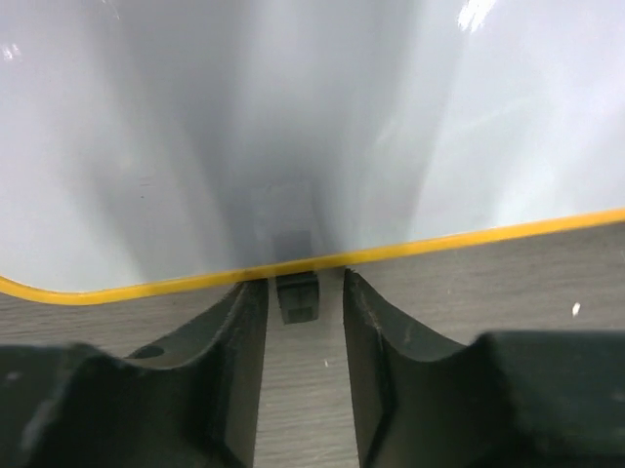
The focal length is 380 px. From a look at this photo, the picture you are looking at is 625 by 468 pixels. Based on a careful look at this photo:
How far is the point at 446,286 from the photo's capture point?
0.159 metres

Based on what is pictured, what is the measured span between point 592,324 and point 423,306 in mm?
81

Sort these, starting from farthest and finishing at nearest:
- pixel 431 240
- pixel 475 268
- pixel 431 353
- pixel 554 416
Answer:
1. pixel 475 268
2. pixel 431 240
3. pixel 431 353
4. pixel 554 416

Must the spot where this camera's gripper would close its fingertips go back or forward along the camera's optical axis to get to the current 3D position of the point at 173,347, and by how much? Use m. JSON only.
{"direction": "back", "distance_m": 0.072}

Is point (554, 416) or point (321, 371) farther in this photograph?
point (321, 371)

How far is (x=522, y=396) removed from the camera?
0.034 metres

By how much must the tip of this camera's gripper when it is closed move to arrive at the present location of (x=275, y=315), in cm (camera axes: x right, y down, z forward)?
(-1.2, 1.4, 0.7)

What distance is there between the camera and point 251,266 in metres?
0.123

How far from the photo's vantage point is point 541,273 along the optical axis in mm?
162

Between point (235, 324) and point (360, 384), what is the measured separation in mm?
42

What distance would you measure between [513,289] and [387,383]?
113mm

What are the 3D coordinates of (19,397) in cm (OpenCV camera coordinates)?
(-2.4, 1.3, 3.1)

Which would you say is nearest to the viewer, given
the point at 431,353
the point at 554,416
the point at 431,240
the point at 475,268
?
the point at 554,416

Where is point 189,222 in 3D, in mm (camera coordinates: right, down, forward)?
(-34, -4, 106)

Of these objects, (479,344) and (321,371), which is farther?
(321,371)

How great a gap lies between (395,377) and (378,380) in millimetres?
15

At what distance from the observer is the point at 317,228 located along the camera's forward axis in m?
0.112

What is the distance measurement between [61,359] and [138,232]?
0.079 m

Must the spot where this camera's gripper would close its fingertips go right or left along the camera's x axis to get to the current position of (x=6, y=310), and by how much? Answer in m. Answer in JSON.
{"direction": "left", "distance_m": 0.114}

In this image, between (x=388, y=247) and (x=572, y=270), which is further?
(x=572, y=270)

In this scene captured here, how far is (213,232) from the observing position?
0.109 meters

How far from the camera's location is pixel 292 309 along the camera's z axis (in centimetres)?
13.1

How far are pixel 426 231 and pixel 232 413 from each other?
0.082 metres

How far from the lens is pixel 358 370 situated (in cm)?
11.1

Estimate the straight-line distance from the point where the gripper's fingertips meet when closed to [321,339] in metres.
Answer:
0.029

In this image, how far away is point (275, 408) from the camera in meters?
0.168

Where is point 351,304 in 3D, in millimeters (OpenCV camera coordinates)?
(13, 23, 129)
